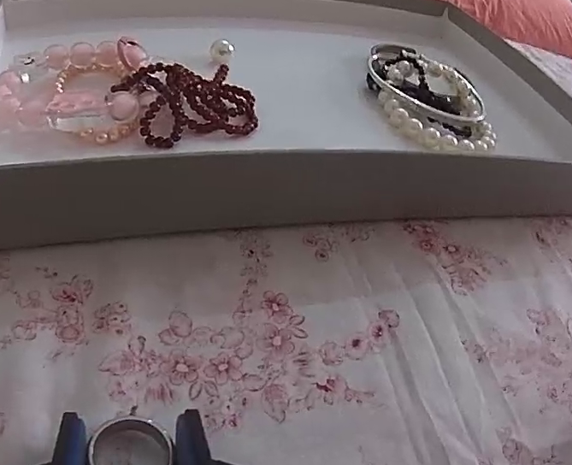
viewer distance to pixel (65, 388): 123 mm.
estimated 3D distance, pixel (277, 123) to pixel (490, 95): 176 mm.
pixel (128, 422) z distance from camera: 116 mm.
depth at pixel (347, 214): 190 mm.
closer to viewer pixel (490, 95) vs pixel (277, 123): Pixel (277, 123).
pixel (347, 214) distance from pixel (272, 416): 83 mm.
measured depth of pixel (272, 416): 132 mm.
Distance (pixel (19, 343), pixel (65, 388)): 20 mm.
